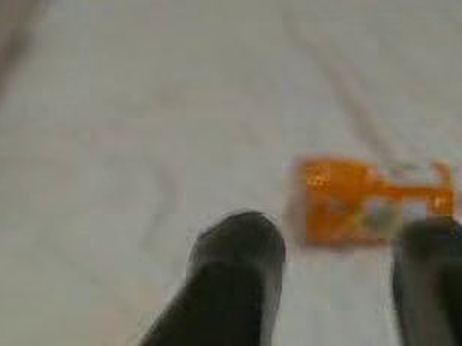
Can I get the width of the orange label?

around 4.9 centimetres

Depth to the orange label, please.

around 38.5 centimetres

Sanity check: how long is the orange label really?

around 9.7 centimetres

